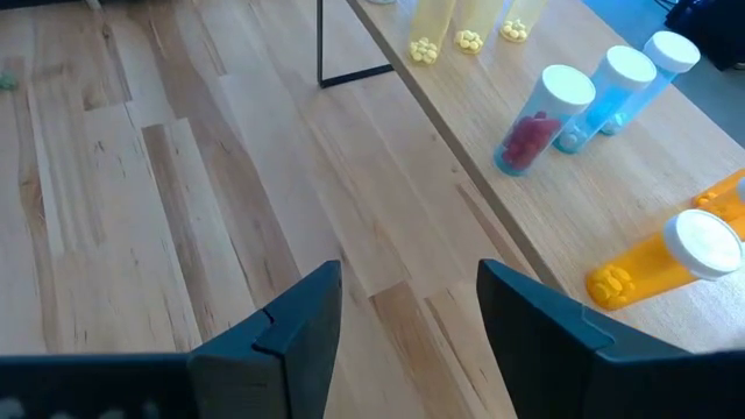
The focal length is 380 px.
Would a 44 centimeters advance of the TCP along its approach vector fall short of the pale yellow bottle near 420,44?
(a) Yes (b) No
b
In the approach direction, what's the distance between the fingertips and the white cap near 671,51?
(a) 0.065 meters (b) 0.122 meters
b
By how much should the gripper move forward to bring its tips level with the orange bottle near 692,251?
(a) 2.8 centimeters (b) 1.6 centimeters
a
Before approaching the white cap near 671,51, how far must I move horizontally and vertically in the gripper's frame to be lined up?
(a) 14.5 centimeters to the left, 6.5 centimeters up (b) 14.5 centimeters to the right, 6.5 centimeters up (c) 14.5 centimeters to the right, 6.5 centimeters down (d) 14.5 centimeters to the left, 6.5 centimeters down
b
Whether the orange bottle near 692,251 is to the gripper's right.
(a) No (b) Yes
b
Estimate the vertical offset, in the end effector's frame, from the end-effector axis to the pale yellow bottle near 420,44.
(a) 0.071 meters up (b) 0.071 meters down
a
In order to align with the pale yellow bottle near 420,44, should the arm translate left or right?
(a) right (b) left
a
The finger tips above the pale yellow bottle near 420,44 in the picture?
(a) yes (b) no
b
